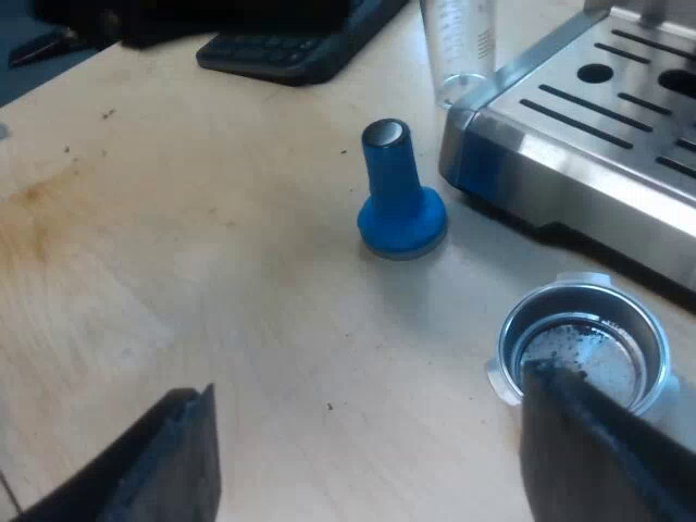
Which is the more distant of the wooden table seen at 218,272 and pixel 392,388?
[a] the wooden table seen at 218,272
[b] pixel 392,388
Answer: [a] the wooden table seen at 218,272
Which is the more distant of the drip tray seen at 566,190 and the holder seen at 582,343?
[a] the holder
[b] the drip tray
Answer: [b] the drip tray
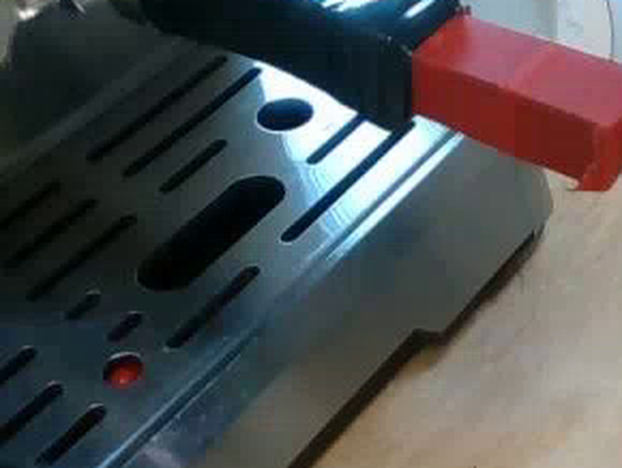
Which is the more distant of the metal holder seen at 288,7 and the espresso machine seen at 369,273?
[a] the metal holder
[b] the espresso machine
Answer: [b] the espresso machine
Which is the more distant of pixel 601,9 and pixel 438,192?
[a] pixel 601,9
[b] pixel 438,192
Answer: [a] pixel 601,9
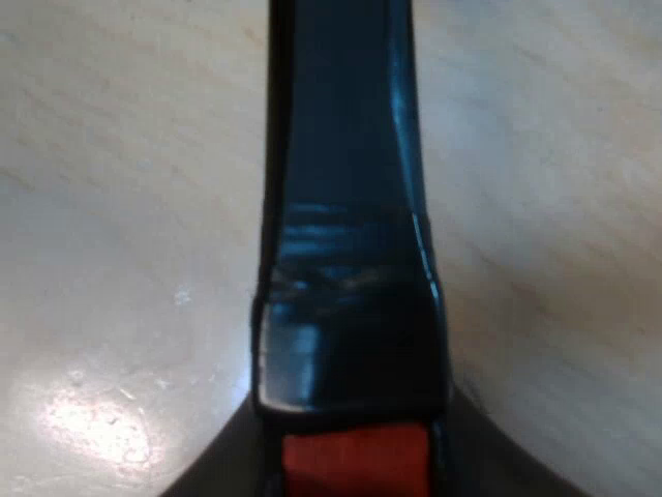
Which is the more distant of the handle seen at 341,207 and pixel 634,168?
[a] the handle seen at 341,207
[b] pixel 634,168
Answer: [b] pixel 634,168
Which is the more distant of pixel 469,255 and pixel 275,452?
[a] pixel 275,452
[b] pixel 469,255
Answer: [b] pixel 469,255
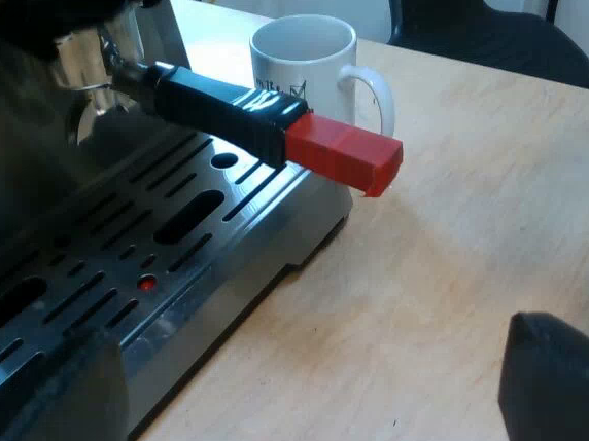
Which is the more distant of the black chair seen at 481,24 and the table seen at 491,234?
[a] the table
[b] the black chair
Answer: [b] the black chair
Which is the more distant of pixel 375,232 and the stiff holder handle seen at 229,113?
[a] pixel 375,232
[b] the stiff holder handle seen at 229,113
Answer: [a] pixel 375,232
